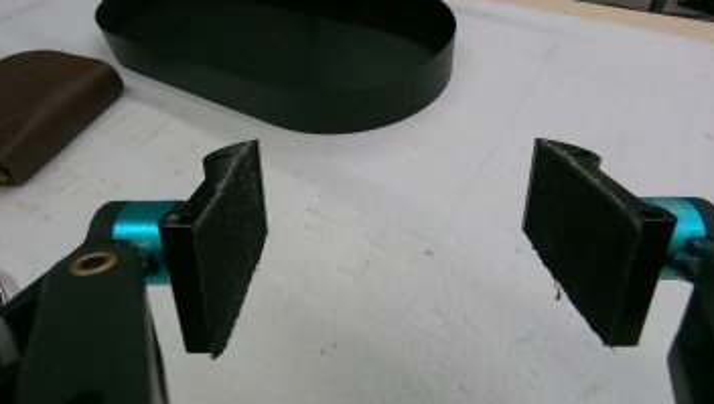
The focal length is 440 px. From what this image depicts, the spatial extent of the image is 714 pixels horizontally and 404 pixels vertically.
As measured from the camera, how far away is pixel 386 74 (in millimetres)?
299

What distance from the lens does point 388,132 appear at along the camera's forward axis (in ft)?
0.85

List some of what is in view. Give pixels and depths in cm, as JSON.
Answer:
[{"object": "pouch", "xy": [19, 112], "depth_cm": 25.5}, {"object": "tray", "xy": [378, 104], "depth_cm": 25.0}]

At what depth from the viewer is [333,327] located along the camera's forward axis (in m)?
0.18

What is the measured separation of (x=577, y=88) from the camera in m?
0.28

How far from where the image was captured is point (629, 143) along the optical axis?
0.780 feet

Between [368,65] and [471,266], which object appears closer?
[471,266]

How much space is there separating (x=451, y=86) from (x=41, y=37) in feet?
1.19

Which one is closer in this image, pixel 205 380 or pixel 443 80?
pixel 205 380

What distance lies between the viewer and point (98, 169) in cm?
25.7

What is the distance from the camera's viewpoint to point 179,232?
0.242 feet

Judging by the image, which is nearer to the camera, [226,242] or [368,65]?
[226,242]

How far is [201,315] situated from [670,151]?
25.2 cm

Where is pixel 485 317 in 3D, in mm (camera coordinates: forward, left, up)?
(176, -51, -46)

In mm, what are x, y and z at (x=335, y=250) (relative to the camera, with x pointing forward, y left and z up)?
(204, 10, -22)

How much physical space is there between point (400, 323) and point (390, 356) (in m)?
0.01

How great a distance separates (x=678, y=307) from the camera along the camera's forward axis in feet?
0.56

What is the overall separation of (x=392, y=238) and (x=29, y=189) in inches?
8.18
